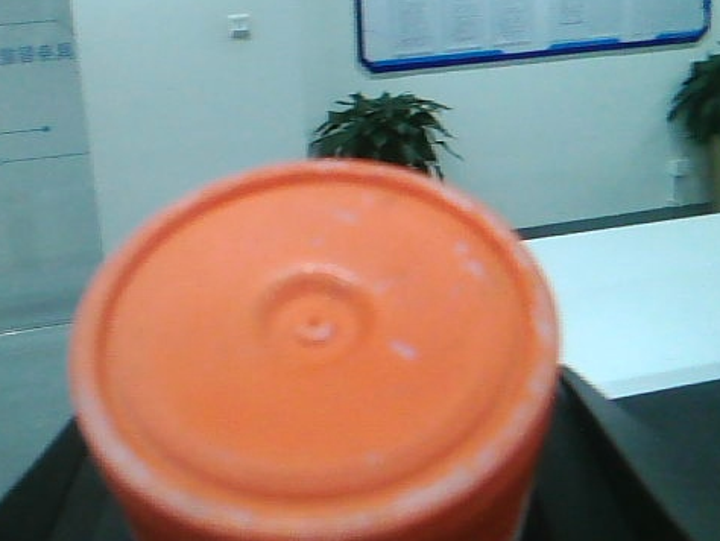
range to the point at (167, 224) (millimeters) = 88
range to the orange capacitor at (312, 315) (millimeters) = 82
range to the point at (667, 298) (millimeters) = 1070
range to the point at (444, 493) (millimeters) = 69
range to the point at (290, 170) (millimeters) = 93
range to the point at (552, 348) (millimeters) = 79
